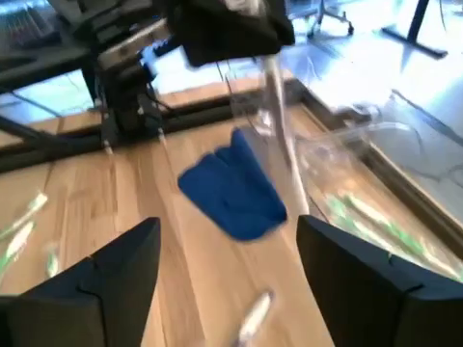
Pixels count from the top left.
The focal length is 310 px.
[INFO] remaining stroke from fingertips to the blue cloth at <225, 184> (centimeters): 37.4
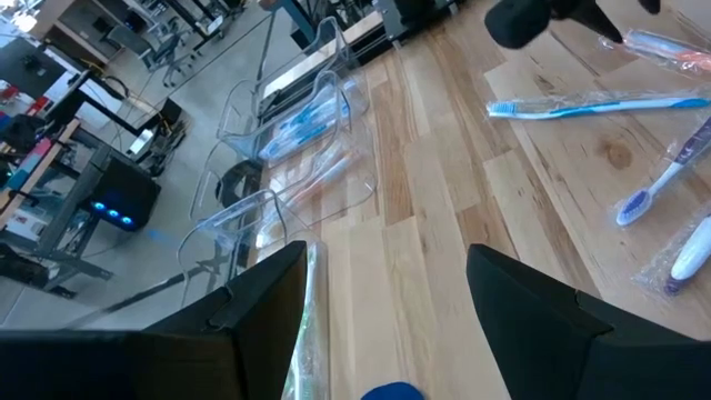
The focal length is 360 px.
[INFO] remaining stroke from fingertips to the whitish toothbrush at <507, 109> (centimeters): 33.1
